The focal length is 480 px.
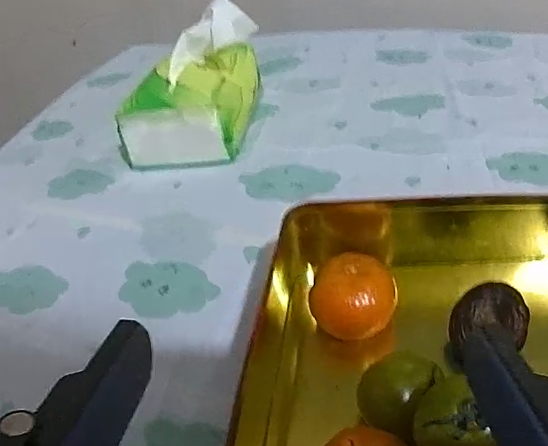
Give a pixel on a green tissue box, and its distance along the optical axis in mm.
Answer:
(193, 115), 353 mm

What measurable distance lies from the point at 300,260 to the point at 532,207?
123 mm

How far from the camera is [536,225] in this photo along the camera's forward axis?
220 mm

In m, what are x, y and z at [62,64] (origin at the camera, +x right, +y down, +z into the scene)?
(-0.507, -0.365, 0.999)

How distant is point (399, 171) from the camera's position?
13.00 inches

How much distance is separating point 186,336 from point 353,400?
96 mm

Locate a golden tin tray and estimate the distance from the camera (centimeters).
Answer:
(258,416), 17.3 centimeters

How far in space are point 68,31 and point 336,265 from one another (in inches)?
38.69

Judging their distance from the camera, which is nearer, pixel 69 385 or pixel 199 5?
pixel 69 385

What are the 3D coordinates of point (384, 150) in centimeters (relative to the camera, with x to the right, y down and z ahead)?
(8.5, -5.6, 35.6)

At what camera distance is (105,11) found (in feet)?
2.924

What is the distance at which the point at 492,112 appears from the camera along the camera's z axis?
37.9cm

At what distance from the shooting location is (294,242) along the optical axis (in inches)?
9.28

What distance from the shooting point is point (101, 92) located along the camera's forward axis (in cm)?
55.4

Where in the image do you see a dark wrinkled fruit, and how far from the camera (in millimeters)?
(489,311), 193 millimeters

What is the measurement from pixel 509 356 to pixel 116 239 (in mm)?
277

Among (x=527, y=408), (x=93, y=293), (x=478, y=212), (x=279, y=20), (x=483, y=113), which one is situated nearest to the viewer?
(x=527, y=408)

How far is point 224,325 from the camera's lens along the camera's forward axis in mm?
248

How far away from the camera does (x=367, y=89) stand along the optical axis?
44.6cm

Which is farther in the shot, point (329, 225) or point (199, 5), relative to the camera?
point (199, 5)
